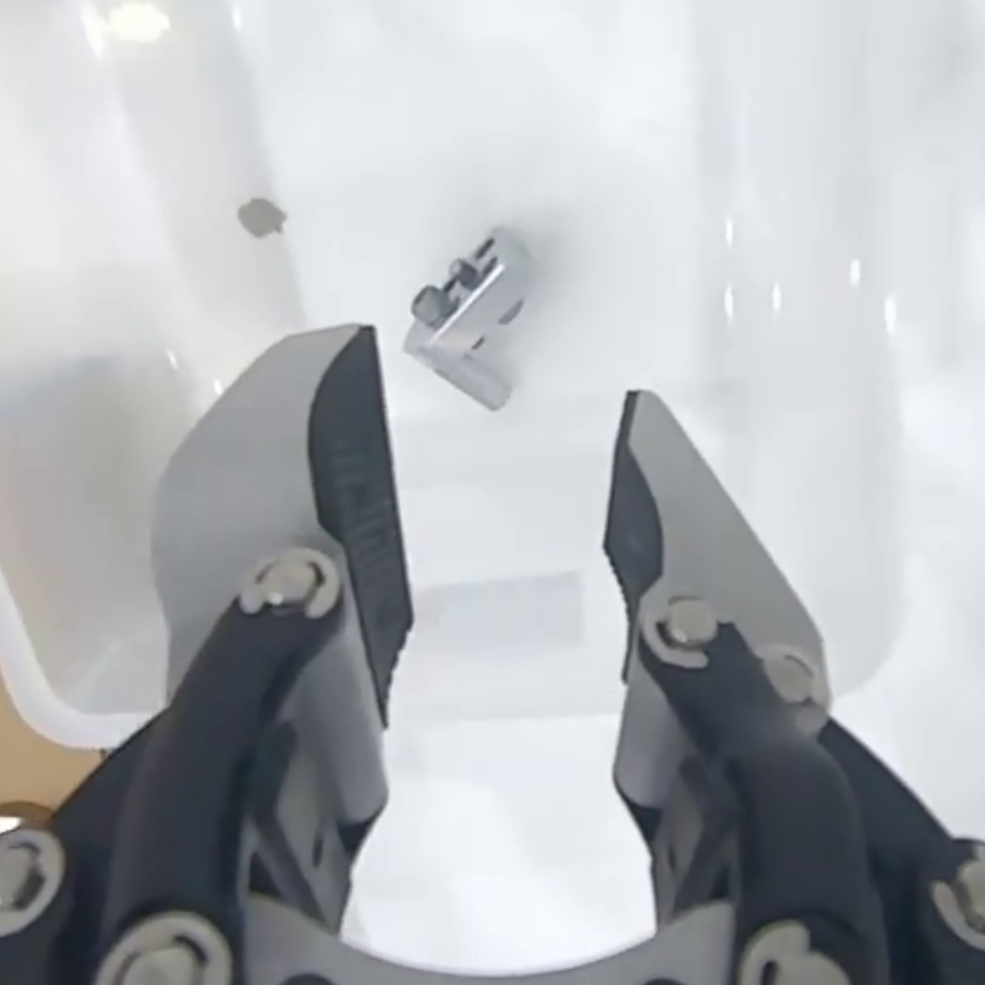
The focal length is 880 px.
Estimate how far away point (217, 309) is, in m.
0.265
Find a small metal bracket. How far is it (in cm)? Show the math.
Pixel: (473, 320)
Edge pixels: (413, 306), (510, 322)
Apparent size = √((510 − 413)² + (322 − 306)²) = 98 px
True size ≈ 2.8 cm
Depth = focal length × true size ÷ apparent size = 880 × 2.8 ÷ 98 = 25.1 cm
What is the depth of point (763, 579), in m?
0.101
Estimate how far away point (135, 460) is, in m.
0.268
